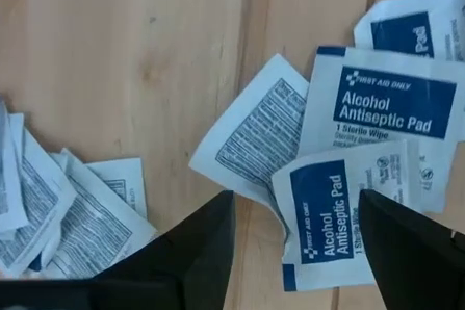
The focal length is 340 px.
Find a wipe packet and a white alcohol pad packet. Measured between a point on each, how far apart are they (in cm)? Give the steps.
Wipe packet: at (319, 183), depth ≈ 11.4 cm
White alcohol pad packet: at (386, 95), depth ≈ 11.3 cm
Offset across the image ≈ 3.7 cm
Depth offset = 11.4 − 11.3 = 0.1 cm
Total distance = √(offset across the image² + depth offset²) = √(3.7² + 0.1²) = 3.7 cm
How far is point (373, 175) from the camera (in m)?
0.113
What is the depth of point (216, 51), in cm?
12.4
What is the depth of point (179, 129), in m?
0.128
